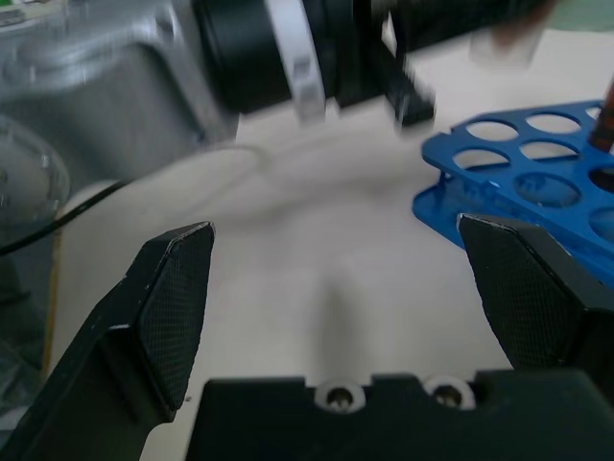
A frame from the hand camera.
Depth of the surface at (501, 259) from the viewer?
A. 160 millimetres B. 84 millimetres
B
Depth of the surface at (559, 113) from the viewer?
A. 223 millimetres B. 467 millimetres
A
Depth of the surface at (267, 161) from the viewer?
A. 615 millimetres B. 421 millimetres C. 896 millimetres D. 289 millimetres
D
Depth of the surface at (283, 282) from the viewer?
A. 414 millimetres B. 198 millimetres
B
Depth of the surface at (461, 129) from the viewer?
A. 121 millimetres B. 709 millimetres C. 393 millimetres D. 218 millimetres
D
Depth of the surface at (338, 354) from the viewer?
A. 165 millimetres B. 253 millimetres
A
